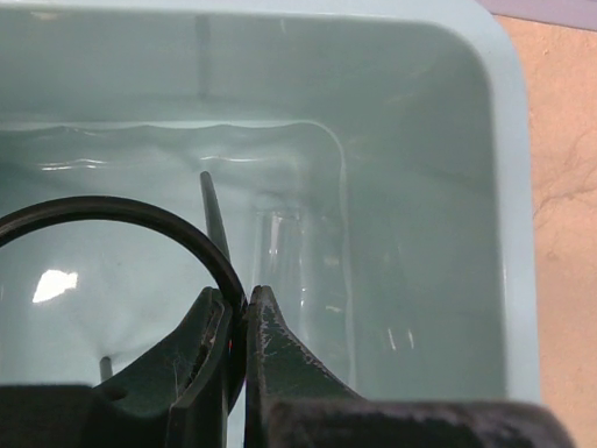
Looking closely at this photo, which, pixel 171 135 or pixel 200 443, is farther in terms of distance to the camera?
pixel 171 135

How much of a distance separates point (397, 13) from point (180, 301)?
0.589 feet

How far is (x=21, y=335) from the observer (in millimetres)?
237

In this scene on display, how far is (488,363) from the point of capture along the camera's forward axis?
0.475ft

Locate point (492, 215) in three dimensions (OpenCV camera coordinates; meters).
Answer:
(0.054, -0.002, 0.142)

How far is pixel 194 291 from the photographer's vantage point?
257 millimetres

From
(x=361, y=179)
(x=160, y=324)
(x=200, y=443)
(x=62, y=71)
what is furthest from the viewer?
(x=160, y=324)

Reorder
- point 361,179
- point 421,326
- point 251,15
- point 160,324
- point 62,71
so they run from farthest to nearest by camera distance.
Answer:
point 160,324
point 361,179
point 421,326
point 62,71
point 251,15

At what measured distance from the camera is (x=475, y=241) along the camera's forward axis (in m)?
0.148

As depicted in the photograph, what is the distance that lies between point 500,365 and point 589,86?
252 millimetres

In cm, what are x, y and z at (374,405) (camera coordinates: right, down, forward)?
(0.5, 1.2, 3.3)

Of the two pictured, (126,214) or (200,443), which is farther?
(126,214)

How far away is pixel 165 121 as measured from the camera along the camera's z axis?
22.0cm

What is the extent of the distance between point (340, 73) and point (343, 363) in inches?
5.67

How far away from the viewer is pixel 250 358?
90 millimetres

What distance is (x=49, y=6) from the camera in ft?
0.361

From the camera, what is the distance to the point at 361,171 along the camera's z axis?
22.2 centimetres

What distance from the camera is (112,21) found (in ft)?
0.394

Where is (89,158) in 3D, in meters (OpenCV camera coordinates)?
(-0.104, -0.032, 0.241)

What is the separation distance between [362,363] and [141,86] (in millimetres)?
152

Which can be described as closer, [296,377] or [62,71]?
[296,377]

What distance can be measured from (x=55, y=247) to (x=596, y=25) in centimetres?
34.5
